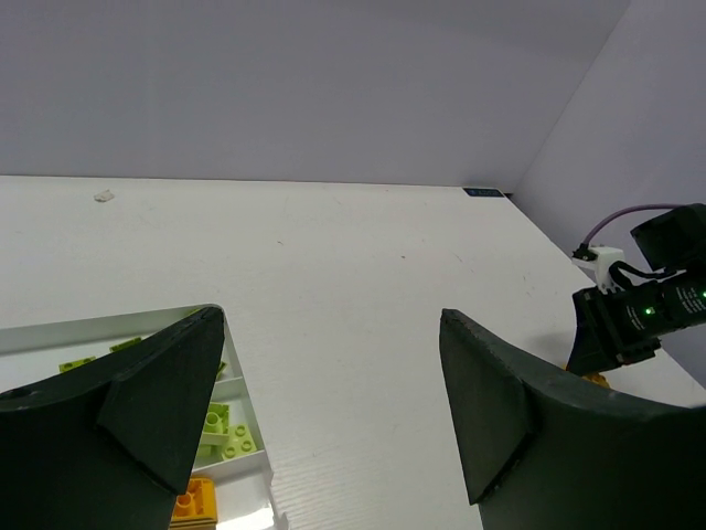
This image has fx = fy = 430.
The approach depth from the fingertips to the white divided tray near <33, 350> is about 12.9 centimeters.
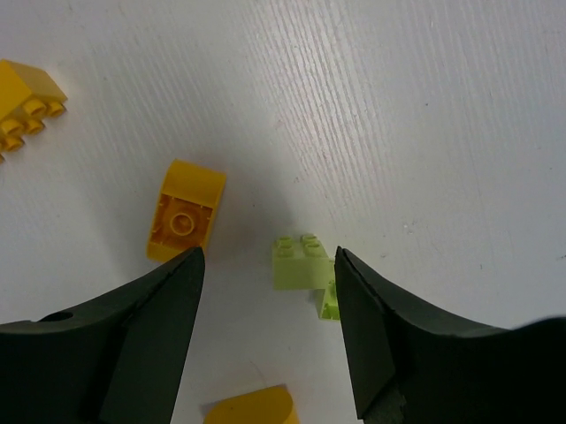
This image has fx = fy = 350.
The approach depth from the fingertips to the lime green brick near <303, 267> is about 2.0 centimeters.
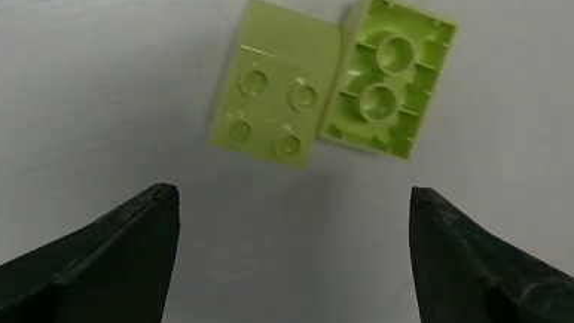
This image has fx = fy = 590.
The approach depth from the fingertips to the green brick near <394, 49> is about 5.6 centimeters.
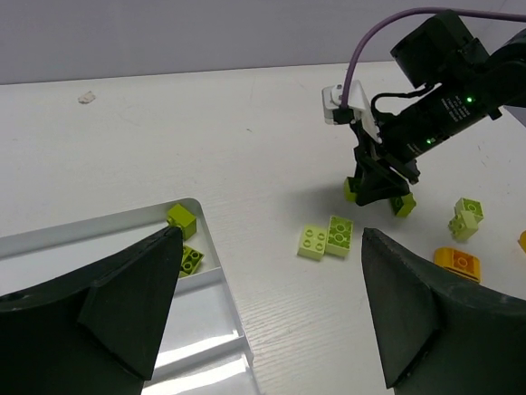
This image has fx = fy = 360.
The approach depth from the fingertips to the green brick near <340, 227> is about 19.0 centimeters.
